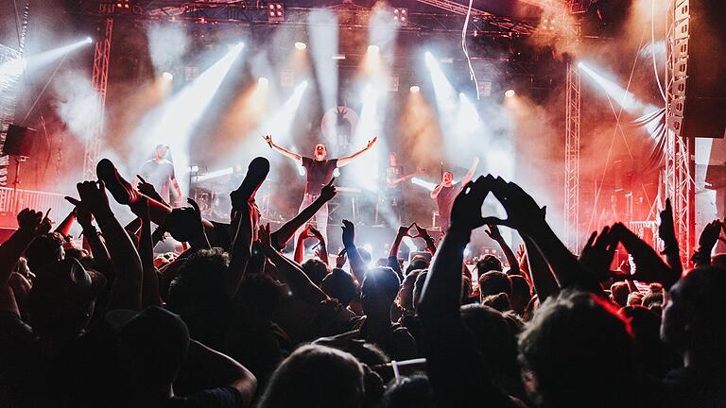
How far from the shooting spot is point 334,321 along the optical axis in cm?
277

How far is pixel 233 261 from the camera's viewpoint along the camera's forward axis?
7.43 feet

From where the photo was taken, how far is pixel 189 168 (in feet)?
53.1

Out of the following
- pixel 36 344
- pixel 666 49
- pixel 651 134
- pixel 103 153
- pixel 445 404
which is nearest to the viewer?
pixel 445 404

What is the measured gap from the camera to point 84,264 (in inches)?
114

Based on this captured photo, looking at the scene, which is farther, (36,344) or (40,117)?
(40,117)

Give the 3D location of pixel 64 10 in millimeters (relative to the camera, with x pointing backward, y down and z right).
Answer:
(-13734, -5096, -7862)

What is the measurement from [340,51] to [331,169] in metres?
6.53

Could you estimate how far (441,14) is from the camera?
14.1 meters

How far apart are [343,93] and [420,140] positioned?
9.85 ft

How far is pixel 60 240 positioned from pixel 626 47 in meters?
14.4

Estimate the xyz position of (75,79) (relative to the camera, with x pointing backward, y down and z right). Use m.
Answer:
(-14.73, -3.51, -8.14)

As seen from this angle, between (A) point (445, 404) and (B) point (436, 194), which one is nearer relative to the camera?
(A) point (445, 404)

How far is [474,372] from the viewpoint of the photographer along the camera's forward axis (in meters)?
1.36

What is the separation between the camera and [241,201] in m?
2.45

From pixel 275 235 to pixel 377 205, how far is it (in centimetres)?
1118

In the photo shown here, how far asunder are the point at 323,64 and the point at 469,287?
1424 cm

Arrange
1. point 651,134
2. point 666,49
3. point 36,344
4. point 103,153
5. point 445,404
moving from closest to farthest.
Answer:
point 445,404
point 36,344
point 666,49
point 651,134
point 103,153

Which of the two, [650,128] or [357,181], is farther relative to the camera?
[357,181]

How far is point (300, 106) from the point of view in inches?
677

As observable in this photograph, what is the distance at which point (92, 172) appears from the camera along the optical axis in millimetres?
13008

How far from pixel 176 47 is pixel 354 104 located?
5.71m

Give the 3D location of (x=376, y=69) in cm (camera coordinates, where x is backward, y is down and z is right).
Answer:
(-1634, -423, 43)
